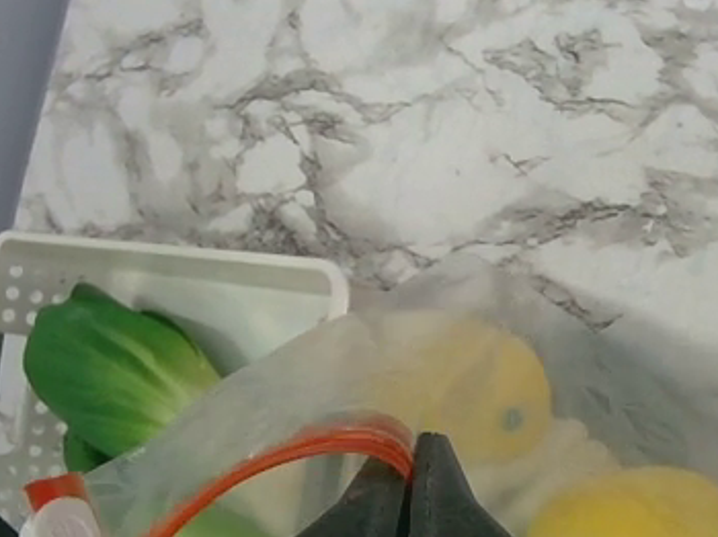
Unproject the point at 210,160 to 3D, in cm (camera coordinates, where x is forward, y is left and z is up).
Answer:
(55.9, 9.7, 7.0)

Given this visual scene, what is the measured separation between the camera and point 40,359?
19.98 inches

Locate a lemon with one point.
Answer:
(639, 535)

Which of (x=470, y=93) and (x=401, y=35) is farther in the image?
(x=401, y=35)

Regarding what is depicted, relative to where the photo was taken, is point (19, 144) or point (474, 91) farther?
point (19, 144)

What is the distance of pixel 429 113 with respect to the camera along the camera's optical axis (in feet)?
1.50

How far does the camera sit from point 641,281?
1.203 ft

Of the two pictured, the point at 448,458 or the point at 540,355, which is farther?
the point at 540,355

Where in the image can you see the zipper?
(245, 470)

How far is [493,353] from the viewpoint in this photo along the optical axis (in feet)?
1.26

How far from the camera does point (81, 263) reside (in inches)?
21.44

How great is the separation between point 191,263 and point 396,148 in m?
0.13

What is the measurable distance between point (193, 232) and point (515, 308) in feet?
0.81

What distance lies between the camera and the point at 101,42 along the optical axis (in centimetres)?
65.6

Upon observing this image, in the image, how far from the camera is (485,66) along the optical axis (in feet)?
1.44

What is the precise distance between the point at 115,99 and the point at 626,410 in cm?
44.9

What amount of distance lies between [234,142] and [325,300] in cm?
13.7

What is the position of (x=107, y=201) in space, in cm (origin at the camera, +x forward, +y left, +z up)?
(62.0, 18.2, 4.7)

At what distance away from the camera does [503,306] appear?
40.7 centimetres
